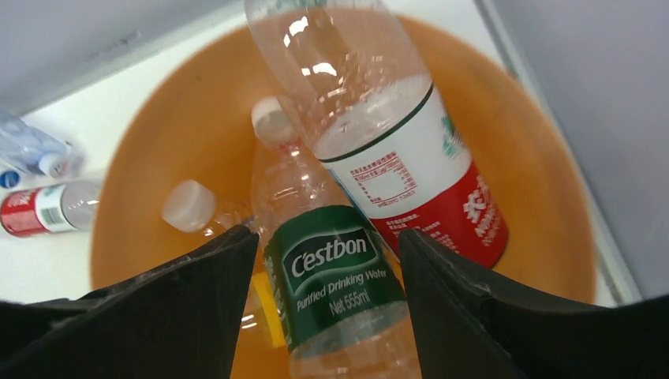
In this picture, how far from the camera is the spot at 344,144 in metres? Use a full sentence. In this image, the depth of the spot at 344,144 is roughly 0.148 m.
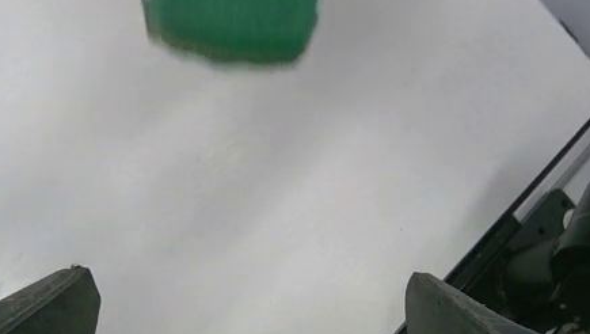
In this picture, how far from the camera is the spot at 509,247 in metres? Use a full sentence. In this image, the depth of the spot at 509,247 is roughly 0.472 m.
